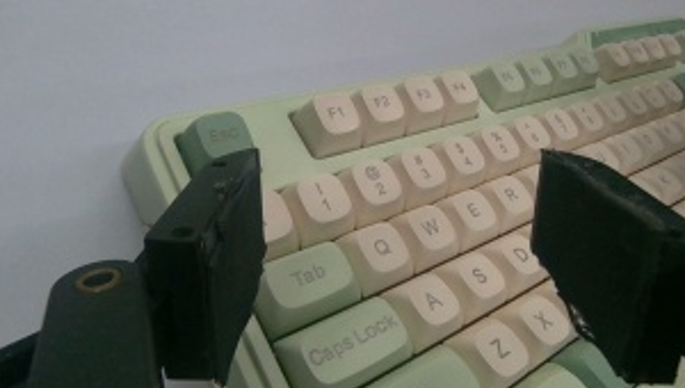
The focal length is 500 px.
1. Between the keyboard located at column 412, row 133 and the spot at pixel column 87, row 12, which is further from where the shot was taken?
The spot at pixel column 87, row 12 is further.
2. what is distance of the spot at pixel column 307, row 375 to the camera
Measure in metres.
About 0.11 m from the camera.
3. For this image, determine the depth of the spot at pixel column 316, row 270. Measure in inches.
Close to 5 in.
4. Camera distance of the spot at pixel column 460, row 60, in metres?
Roughly 0.27 m.
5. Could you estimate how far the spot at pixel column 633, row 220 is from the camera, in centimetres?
7 cm, roughly.
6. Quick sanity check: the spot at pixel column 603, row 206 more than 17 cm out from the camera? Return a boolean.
False
